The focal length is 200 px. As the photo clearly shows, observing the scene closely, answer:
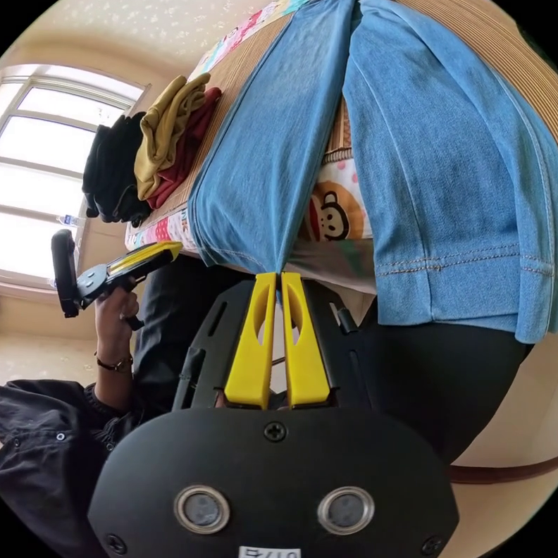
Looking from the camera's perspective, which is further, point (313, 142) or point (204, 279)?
point (204, 279)

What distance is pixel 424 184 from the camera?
10.8 cm

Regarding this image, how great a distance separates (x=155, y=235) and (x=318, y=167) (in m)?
0.500

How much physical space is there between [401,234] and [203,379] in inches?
5.94

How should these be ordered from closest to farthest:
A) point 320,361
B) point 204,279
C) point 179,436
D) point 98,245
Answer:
point 179,436, point 320,361, point 204,279, point 98,245

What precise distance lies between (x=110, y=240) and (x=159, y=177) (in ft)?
3.871

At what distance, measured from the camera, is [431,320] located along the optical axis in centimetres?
10.7

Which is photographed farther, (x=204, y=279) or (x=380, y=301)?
(x=204, y=279)

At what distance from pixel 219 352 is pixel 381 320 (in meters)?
0.124

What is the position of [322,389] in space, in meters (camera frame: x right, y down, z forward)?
(0.015, 0.037, 0.060)

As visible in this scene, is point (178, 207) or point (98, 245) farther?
point (98, 245)

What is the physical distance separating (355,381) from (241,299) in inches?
2.50

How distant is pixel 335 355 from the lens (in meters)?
0.071

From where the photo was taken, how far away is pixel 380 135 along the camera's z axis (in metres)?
0.122

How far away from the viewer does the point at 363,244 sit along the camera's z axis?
0.583 ft

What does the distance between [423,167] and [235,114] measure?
30.3 cm

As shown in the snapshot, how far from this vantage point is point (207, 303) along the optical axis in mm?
431

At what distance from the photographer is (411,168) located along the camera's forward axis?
0.362ft

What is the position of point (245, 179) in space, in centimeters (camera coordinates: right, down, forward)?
(-4.0, -12.0, 21.7)

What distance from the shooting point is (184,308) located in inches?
15.94

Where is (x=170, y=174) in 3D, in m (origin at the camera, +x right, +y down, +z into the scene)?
(-0.238, -0.230, 0.358)

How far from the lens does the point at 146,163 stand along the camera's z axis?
0.318 m

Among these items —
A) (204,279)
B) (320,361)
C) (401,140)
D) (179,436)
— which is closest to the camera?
(179,436)
